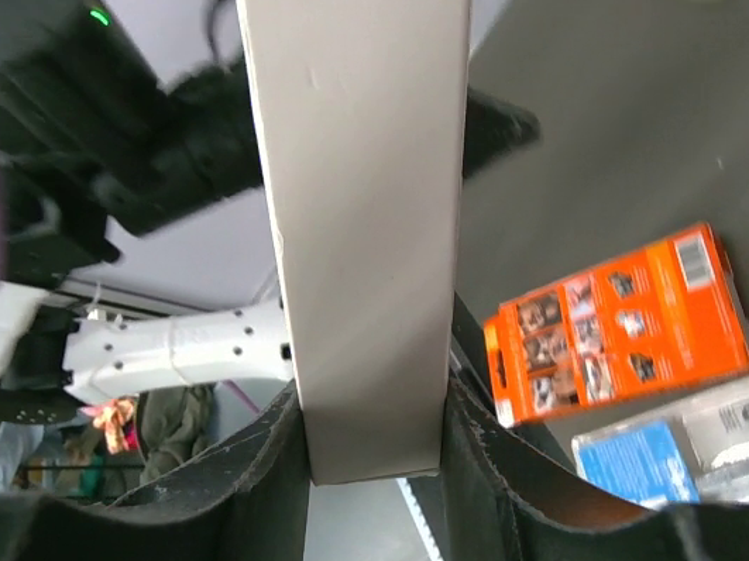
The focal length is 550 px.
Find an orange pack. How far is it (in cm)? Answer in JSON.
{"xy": [649, 322], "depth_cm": 37.8}
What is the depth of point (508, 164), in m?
0.537
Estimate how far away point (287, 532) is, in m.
0.097
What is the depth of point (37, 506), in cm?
3.4
